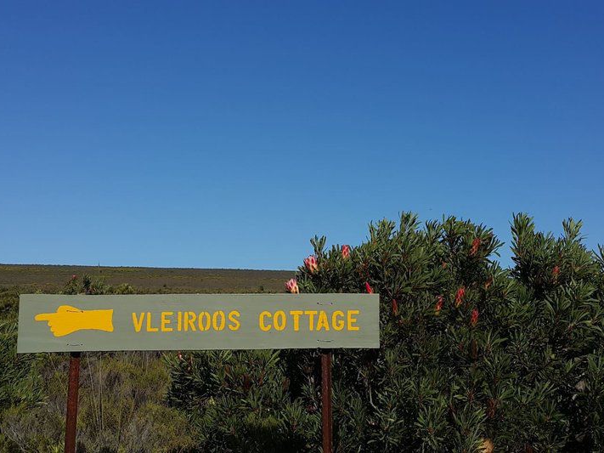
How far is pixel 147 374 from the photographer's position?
36.2ft

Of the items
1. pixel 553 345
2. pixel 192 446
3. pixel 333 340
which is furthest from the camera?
pixel 192 446

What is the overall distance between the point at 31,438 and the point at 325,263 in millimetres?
4132

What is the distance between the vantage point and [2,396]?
6566 millimetres

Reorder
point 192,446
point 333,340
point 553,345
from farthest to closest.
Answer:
point 192,446
point 553,345
point 333,340

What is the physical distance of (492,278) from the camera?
18.5ft

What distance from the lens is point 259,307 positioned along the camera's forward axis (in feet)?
15.4

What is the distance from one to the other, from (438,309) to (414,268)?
48cm

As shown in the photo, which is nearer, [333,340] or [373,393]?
[333,340]

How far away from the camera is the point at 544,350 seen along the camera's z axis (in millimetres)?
5348

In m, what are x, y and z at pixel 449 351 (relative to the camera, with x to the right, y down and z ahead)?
(1.33, 1.12, 5.28)

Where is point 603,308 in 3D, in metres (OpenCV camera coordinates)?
(3.08, 0.83, 5.94)

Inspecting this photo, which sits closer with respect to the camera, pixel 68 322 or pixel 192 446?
pixel 68 322

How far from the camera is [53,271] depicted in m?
80.1

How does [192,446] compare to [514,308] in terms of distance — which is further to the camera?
[192,446]

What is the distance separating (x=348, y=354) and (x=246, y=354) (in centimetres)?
104

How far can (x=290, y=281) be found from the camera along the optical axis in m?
5.74

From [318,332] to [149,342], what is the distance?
1324 mm

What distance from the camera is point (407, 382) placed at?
5014 millimetres

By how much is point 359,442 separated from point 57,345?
2.71 m

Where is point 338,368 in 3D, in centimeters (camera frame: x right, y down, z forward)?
(36, 138, 572)

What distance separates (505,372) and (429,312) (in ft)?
2.74

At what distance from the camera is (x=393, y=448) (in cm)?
513
